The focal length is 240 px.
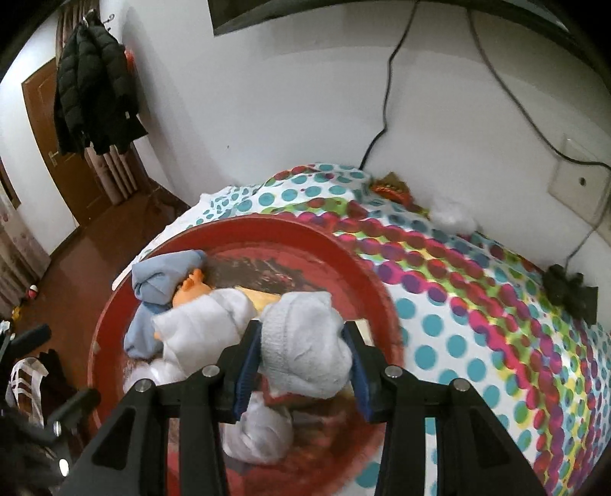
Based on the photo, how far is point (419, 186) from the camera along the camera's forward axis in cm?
32.0

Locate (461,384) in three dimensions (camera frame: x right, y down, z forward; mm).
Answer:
(57, 44, 61)

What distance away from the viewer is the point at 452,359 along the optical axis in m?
0.178

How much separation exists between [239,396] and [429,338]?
0.650 feet

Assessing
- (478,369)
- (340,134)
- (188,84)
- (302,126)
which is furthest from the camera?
(188,84)

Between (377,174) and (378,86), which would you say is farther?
(377,174)

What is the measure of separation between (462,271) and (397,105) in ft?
0.792

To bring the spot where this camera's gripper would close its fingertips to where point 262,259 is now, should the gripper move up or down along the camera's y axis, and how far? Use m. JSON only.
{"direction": "up", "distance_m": 0.041}

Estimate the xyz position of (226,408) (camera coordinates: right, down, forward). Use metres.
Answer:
(-0.023, 0.045, 0.061)

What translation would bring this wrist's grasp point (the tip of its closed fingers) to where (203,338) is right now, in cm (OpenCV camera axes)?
(-6.6, 1.3, 1.2)

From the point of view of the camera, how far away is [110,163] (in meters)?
1.657

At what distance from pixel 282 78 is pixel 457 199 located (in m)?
0.373

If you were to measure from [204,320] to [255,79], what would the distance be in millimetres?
492

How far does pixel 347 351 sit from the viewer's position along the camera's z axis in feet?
0.307

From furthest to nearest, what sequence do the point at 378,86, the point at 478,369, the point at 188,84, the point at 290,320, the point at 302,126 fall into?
the point at 188,84, the point at 302,126, the point at 378,86, the point at 478,369, the point at 290,320

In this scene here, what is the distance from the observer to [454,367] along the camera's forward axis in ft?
0.566

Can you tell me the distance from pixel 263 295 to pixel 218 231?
0.133m

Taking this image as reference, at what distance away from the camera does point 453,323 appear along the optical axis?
20.2 centimetres

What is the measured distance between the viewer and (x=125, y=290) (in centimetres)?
24.2

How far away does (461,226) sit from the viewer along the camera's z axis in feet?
0.862

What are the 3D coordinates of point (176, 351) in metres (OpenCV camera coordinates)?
(-0.082, 0.058, 0.131)

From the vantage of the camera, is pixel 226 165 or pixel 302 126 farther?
pixel 226 165

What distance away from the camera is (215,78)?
44.5 centimetres

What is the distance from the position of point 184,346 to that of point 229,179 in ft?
2.415

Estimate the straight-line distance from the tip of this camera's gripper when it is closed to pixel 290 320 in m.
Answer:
0.033

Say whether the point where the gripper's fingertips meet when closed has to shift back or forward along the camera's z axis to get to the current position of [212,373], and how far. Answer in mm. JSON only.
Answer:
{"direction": "back", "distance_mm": 56}

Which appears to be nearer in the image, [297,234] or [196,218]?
[297,234]
